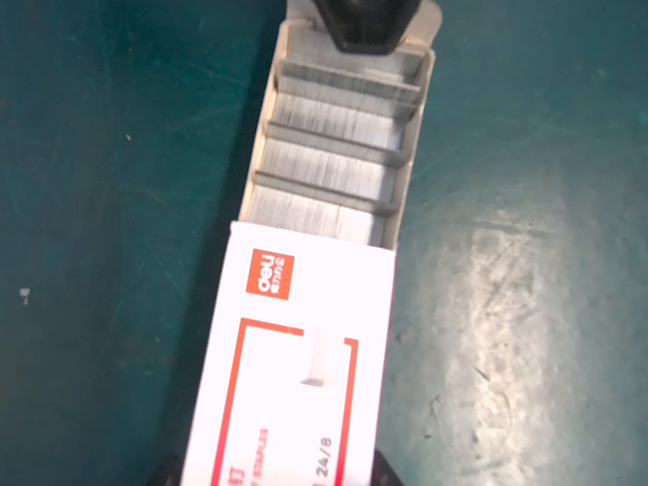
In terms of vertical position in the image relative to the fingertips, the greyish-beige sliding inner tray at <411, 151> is further up.
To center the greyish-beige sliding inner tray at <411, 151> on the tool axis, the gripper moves 36 mm to the right and 66 mm up.
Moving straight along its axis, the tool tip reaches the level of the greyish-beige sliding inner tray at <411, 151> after 33 mm.
